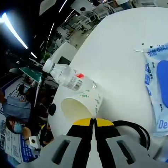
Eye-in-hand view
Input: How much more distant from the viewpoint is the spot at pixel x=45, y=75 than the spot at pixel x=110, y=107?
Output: ~51.5 cm
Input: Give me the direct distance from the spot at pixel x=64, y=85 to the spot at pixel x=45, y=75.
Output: ~62.3 cm
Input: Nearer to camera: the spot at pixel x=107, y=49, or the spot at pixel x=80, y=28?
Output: The spot at pixel x=107, y=49
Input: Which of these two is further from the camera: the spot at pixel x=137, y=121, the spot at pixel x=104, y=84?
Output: The spot at pixel x=104, y=84
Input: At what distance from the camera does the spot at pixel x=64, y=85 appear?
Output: ~19.9 cm
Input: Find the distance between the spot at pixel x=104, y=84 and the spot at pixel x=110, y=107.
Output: ~7.8 cm
